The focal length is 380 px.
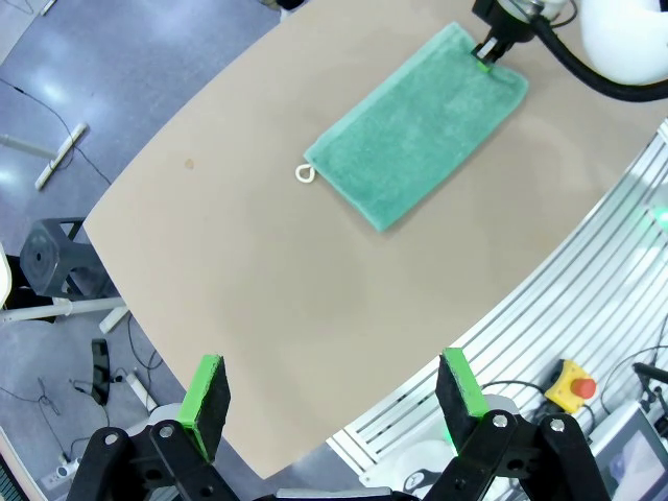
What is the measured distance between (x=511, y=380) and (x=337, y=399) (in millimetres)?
344

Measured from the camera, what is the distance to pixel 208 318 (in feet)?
1.94

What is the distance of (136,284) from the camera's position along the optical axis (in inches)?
24.30

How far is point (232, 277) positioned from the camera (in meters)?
0.59

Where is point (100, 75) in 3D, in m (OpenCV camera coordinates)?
(-1.338, -1.045, 1.711)

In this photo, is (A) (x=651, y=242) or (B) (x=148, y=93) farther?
(B) (x=148, y=93)

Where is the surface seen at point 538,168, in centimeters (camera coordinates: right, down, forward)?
(31.8, -13.8, 51.9)

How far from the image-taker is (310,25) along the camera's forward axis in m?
0.58

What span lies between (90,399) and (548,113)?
224.9 cm

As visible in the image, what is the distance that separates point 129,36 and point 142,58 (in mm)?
252

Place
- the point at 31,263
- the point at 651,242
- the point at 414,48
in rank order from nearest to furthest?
1. the point at 414,48
2. the point at 651,242
3. the point at 31,263

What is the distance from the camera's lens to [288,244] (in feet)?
1.89

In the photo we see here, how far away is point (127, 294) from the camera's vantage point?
0.62 metres

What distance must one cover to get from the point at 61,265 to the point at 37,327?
92.6cm

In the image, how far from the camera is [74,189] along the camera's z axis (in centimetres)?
170.3

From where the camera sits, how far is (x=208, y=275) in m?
0.59

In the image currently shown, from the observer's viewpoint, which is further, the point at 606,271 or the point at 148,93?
the point at 148,93
